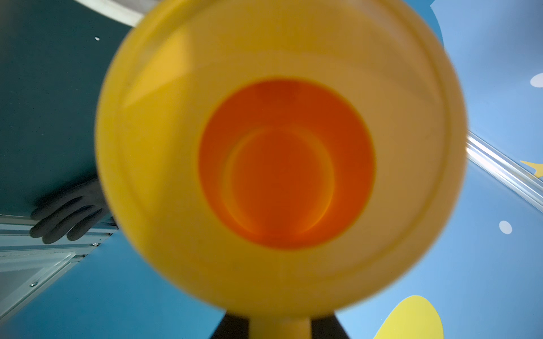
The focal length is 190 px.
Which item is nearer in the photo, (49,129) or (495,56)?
(49,129)

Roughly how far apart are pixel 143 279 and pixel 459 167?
50.7 cm

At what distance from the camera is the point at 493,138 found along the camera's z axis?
44.7cm

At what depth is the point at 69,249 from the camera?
36.6cm

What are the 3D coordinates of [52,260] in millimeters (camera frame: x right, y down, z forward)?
(-407, 176, 354)

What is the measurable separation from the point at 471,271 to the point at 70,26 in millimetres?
731

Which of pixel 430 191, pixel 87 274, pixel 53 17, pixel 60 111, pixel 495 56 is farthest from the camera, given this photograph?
pixel 87 274

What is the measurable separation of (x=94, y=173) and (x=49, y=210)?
66mm

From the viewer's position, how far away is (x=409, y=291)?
15.31 inches

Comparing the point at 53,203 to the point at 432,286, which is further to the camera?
the point at 432,286

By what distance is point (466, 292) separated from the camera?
385 mm

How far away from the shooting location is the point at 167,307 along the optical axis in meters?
0.364

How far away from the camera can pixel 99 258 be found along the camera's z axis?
0.409 m

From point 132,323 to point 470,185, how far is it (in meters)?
0.789

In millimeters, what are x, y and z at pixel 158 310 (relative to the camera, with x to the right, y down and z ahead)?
(-217, 270, 366)

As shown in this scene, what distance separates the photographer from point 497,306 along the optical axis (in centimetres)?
37.5

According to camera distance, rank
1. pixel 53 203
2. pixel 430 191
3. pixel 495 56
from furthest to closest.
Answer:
pixel 495 56, pixel 53 203, pixel 430 191

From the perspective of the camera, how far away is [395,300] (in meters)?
0.385

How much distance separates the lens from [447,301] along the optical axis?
0.381 metres

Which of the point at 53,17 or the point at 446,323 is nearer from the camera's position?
the point at 53,17

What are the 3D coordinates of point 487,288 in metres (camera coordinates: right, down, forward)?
(0.438, 0.245, 0.385)

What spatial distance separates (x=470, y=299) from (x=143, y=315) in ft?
2.119

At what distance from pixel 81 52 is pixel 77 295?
455 mm
